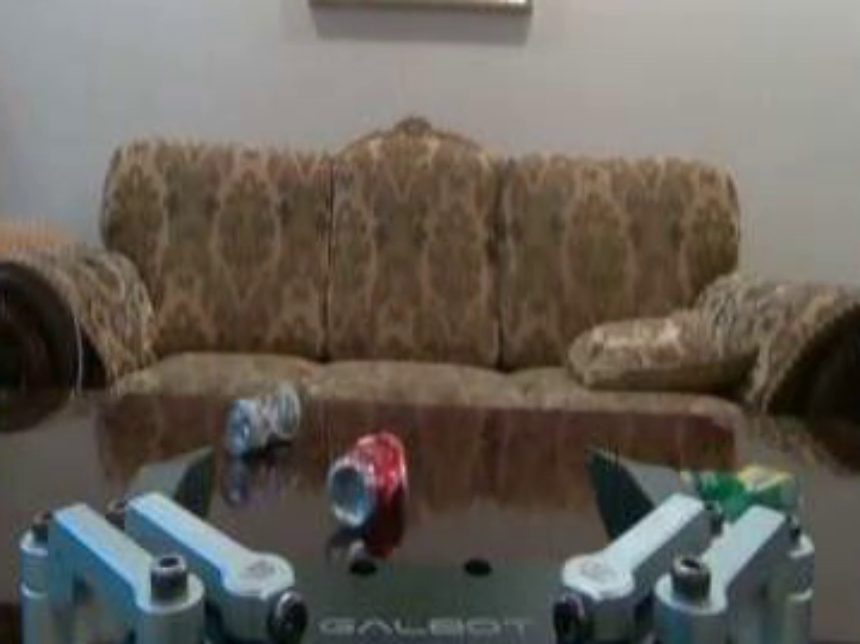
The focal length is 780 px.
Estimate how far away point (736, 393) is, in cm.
191.4
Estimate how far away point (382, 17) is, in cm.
281.2
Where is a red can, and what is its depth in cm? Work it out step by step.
Position in the image: (367, 477)
Endpoints: (343, 454), (393, 505)
Size in the image = √((393 - 343)² + (505 - 454)²) = 71 px
True size ≈ 7.2 cm
Depth = focal length · true size / size in the image = 780 · 7.2 / 71 = 79.1 cm
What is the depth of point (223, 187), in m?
2.512
